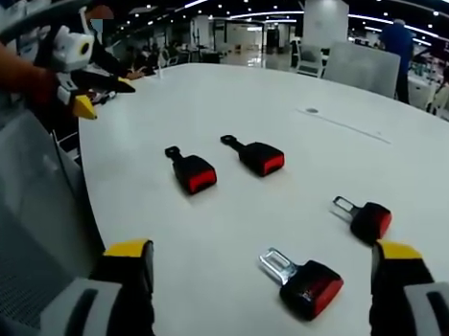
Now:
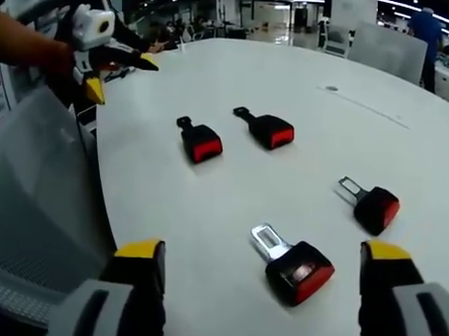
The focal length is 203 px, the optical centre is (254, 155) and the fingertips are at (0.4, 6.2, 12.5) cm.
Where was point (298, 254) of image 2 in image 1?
[309, 272]
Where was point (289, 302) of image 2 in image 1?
[305, 317]
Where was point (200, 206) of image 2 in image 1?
[203, 237]
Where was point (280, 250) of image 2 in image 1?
[290, 272]
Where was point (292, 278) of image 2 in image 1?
[308, 293]
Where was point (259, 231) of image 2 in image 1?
[267, 256]
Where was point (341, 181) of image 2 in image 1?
[334, 200]
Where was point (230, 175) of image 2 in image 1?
[227, 204]
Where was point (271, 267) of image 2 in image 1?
[285, 288]
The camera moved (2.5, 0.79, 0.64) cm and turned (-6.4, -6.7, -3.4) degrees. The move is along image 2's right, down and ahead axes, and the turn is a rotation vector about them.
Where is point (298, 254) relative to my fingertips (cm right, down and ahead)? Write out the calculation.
Match in image 1: (309, 272)
Lens distortion: too large to triangulate
Depth by eye: about 15.7 cm
Right of the camera: about 3.8 cm
Down from the camera: about 8.5 cm
From the fingertips = (right, down, depth) - fingertips = (3.8, 8.5, 15.7) - (0.4, 6.2, 12.5) = (3.4, 2.3, 3.2) cm
Between the fingers? no
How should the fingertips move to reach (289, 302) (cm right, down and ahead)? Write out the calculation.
Match in image 1: (305, 317)
Lens distortion: too large to triangulate
Depth by eye: about 13.8 cm
Right of the camera: about 2.9 cm
Down from the camera: about 12.5 cm
From the fingertips = (right, down, depth) - fingertips = (2.9, 12.5, 13.8) - (0.4, 6.2, 12.5) = (2.5, 6.3, 1.3) cm
Between the fingers? no
